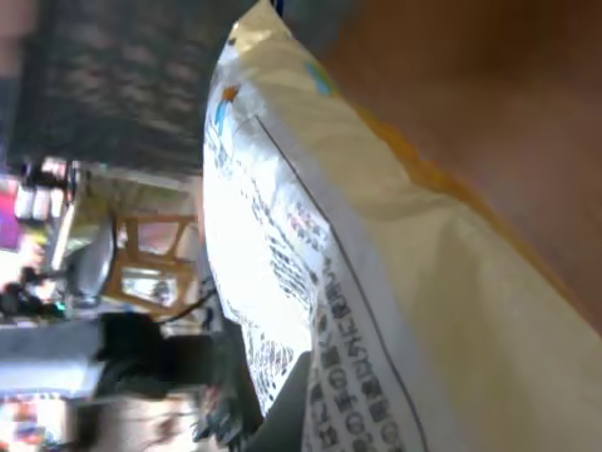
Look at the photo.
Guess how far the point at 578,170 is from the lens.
~22.6 cm
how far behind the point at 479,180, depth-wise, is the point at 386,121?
~8.5 cm
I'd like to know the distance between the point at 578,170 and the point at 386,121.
~17.4 cm
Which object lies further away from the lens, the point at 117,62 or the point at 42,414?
the point at 42,414
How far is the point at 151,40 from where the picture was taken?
~41.6 cm
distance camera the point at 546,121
~24.5 cm
